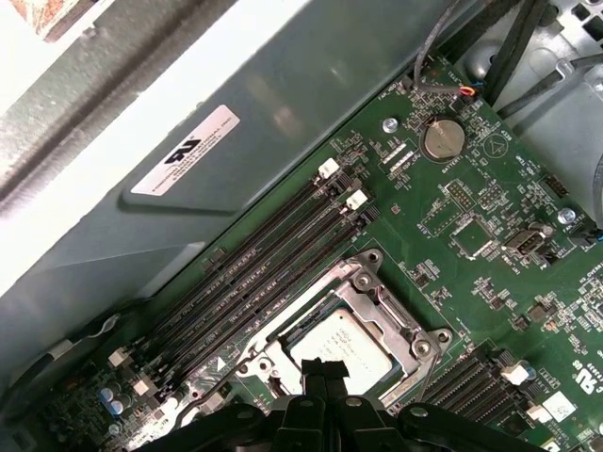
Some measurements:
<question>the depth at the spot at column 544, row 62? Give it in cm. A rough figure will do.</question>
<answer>Roughly 20 cm from the viewpoint.</answer>
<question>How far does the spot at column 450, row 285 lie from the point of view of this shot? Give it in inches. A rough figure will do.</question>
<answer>It's 8 in away.</answer>
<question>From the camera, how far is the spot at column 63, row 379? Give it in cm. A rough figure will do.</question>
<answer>Estimated at 22 cm.</answer>
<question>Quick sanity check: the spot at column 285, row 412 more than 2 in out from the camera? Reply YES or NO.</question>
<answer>YES</answer>
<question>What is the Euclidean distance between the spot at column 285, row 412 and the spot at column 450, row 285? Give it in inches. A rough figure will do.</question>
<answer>5 in or so.</answer>
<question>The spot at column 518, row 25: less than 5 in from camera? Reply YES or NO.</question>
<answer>NO</answer>
